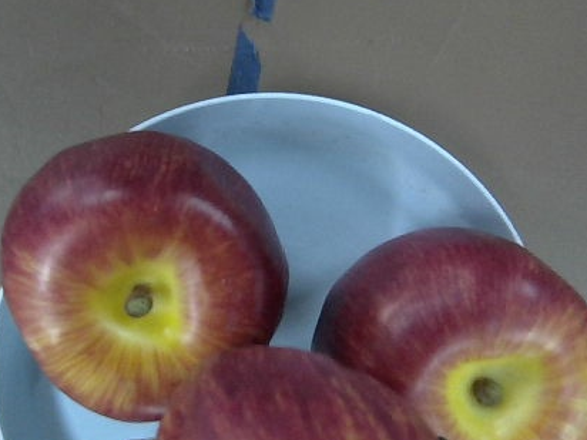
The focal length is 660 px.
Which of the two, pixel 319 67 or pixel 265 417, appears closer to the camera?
pixel 265 417

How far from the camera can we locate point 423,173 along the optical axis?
0.727 ft

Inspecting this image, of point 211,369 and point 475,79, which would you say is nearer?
point 211,369

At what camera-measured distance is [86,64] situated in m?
0.217

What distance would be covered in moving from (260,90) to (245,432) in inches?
5.25

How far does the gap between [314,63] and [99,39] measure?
7.2 centimetres

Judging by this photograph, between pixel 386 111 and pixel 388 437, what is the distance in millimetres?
132

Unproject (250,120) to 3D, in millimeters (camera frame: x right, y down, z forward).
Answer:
(-14, -32, 210)

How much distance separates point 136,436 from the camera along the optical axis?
23.1 cm

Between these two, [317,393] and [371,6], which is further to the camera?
[371,6]

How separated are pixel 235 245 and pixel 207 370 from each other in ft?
0.111

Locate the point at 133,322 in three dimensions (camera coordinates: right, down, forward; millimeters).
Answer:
(-39, 25, 157)

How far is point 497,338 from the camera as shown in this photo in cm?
16.9

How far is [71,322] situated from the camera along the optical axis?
0.499ft

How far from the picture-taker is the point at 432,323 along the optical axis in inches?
6.68

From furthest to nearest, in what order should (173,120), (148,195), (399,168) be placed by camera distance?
(399,168)
(173,120)
(148,195)

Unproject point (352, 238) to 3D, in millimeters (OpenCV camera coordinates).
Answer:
(20, 6, 229)

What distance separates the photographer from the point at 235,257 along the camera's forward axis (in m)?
0.158

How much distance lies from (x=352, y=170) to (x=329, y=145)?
0.012 metres

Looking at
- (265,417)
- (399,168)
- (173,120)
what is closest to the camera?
(265,417)

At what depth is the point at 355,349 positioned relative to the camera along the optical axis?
0.177 m

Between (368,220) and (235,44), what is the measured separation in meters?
0.074

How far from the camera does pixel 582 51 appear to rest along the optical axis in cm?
23.1
